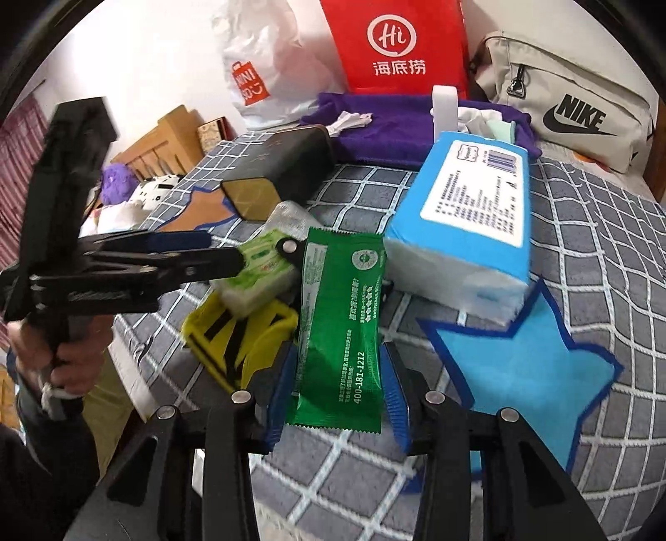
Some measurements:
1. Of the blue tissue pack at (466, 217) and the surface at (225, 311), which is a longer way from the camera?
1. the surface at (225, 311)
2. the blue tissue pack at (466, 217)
1.
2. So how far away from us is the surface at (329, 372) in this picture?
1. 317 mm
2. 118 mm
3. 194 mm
2.
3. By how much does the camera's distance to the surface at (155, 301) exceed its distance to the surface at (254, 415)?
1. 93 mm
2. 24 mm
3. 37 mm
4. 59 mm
2.
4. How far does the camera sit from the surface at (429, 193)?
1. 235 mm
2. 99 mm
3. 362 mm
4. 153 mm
4.
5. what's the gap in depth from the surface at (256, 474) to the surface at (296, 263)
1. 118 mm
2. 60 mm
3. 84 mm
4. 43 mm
2.
